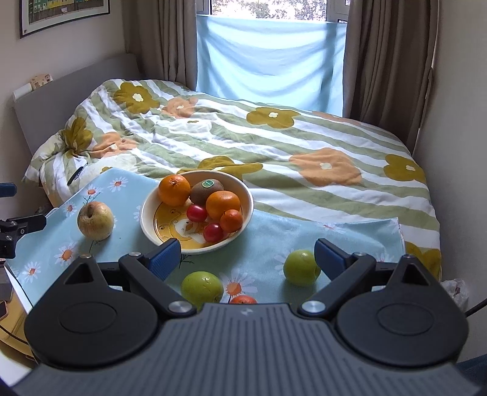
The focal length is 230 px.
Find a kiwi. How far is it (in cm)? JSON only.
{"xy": [201, 190], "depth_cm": 40.4}
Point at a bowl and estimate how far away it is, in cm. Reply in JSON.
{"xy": [175, 217], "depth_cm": 39.5}
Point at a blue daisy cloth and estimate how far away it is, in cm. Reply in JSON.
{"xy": [249, 264], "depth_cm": 33.1}
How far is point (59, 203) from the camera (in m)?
0.769
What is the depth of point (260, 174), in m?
0.763
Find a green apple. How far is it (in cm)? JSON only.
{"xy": [301, 270], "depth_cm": 28.0}
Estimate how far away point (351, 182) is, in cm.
75.7
